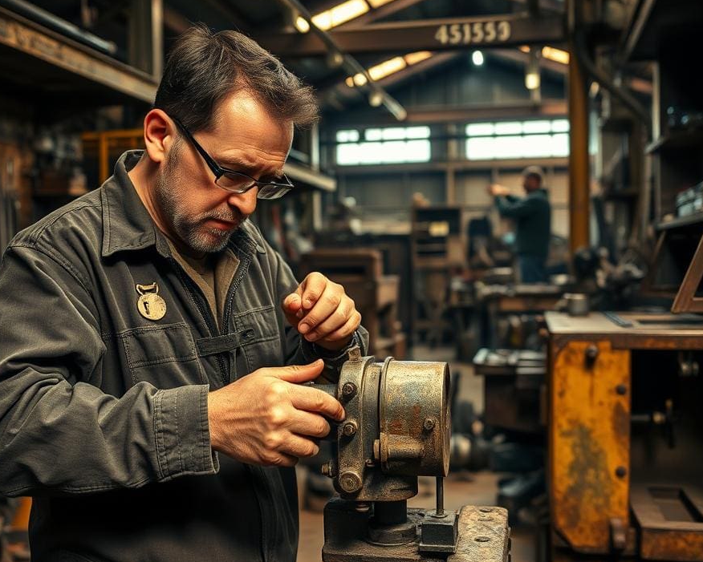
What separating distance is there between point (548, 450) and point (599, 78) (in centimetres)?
349

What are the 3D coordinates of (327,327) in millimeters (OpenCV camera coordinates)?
(-40, 77, 1245)

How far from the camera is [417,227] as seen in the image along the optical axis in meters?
12.3

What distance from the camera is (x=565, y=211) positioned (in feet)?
45.5

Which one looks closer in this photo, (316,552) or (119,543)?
(119,543)

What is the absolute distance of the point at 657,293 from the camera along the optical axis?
2.65 m

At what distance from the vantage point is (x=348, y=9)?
9485 mm

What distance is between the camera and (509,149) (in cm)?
1387

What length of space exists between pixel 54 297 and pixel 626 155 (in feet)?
20.7

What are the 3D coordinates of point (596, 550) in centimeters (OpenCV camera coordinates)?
(64, 71, 195)

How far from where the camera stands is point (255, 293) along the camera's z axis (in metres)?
1.45

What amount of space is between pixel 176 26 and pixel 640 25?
5.07 metres

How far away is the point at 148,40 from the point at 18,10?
1.76 metres

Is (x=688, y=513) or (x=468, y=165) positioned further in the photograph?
(x=468, y=165)

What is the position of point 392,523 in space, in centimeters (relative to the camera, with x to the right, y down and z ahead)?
(6, 37, 113)

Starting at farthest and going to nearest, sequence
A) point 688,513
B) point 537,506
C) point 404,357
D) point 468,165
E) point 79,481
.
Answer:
point 468,165 > point 404,357 > point 537,506 > point 688,513 > point 79,481

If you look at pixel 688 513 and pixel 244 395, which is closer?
pixel 244 395

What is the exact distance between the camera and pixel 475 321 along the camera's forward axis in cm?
868

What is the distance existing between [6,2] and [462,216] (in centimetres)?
1061

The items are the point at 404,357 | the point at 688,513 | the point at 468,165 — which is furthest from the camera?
the point at 468,165

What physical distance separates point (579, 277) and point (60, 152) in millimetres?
3255

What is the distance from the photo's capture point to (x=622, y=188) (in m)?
6.37

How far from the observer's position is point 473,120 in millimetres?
13597
